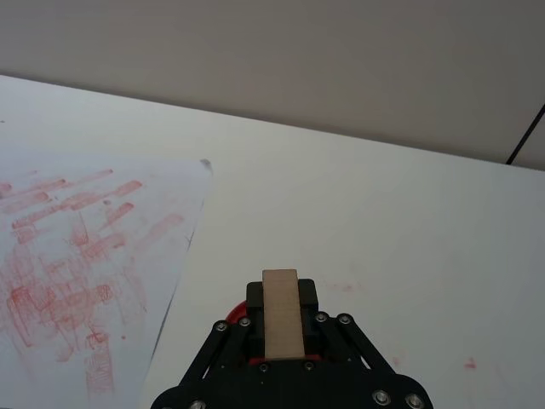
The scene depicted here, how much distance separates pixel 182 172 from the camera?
12.03 inches

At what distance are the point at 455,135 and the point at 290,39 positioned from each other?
18.7 cm

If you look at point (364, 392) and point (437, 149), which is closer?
point (364, 392)

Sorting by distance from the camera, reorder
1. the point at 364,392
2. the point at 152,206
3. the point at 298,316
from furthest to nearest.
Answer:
the point at 152,206
the point at 298,316
the point at 364,392

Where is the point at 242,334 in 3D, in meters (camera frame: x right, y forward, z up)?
(-0.012, 0.137, -0.053)

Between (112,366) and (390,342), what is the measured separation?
16.0cm

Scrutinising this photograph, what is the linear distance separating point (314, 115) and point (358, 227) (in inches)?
5.88

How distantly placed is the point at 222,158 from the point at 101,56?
20.4cm

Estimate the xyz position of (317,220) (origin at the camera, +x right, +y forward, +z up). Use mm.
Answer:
(37, 273, -13)

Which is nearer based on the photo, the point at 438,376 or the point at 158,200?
the point at 438,376

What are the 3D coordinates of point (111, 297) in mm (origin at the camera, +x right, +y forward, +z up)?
(-102, 214, -60)

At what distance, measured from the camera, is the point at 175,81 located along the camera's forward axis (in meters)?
0.380

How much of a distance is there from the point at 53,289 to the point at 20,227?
71 mm

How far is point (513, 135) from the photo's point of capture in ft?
1.033

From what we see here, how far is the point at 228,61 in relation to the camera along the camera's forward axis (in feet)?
1.133

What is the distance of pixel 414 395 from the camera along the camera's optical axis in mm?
97

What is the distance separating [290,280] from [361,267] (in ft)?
0.323

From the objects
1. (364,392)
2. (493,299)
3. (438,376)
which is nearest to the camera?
(364,392)

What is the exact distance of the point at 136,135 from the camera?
34.2 cm

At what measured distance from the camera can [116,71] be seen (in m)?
0.393

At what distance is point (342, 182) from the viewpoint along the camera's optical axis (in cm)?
30.5

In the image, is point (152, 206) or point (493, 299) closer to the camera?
point (493, 299)

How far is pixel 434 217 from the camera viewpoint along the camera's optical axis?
27.9cm
